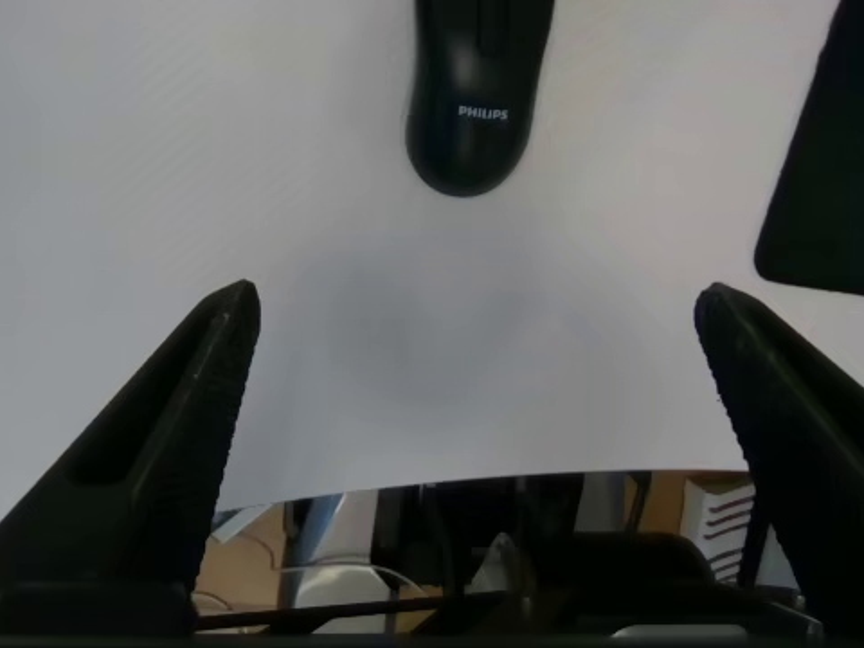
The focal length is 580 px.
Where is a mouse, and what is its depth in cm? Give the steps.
Position in the image: (481, 36)
Edges: (413, 91), (535, 100)
Apparent span = √((535 − 413)² + (100 − 91)²) = 122 px
Physical span ≈ 5.1 cm
Depth = focal length × physical span / apparent span = 580 × 5.1 / 122 = 24.2 cm
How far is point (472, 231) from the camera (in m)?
0.284
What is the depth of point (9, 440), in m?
0.281
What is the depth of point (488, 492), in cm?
33.4
